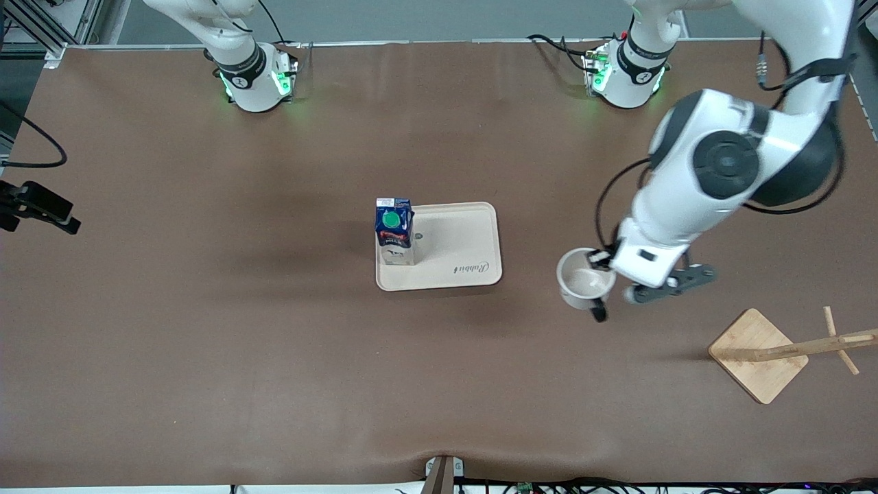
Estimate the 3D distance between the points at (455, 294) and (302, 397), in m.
0.420
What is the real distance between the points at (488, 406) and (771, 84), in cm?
121.1
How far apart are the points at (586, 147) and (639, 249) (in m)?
0.732
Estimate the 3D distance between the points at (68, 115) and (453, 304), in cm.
123.1
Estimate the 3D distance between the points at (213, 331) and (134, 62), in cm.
89.1
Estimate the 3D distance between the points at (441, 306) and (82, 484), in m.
0.845
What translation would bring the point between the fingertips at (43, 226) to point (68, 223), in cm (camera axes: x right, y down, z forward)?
5.5, -0.4, -2.4
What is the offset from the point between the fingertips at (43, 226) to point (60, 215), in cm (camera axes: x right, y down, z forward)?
7.1, -1.3, -5.7
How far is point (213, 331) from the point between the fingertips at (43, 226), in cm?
48.0
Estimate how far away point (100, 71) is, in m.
1.344
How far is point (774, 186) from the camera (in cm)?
49.8
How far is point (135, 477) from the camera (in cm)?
96.1
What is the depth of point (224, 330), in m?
1.071
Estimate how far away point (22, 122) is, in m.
1.290
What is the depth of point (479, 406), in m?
0.997
